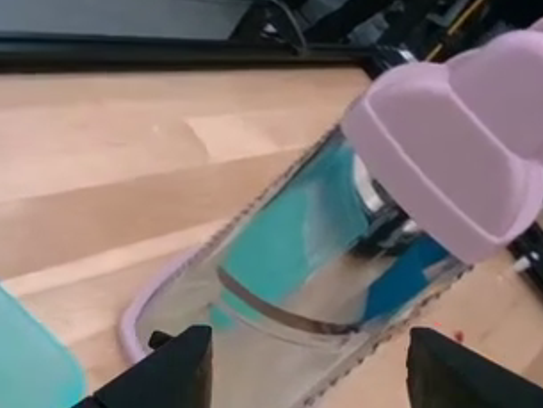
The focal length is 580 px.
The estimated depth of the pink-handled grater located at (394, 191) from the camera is 0.212 metres.
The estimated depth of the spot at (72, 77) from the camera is 0.423 metres.
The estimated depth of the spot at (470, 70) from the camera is 0.192 metres.
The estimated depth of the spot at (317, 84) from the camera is 0.653 metres.
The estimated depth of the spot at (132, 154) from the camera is 0.411 metres.
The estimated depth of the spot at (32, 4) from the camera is 1.916 metres.
